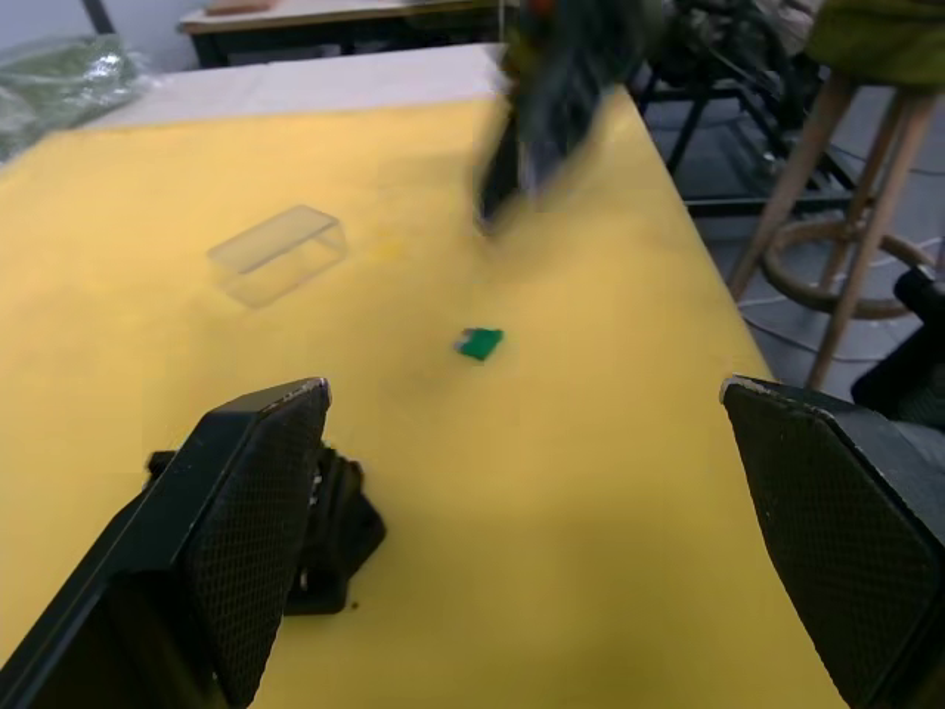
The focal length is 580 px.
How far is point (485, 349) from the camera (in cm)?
25.4
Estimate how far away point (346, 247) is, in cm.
33.0
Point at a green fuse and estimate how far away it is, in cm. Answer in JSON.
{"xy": [477, 343], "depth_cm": 25.7}
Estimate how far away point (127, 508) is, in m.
0.061
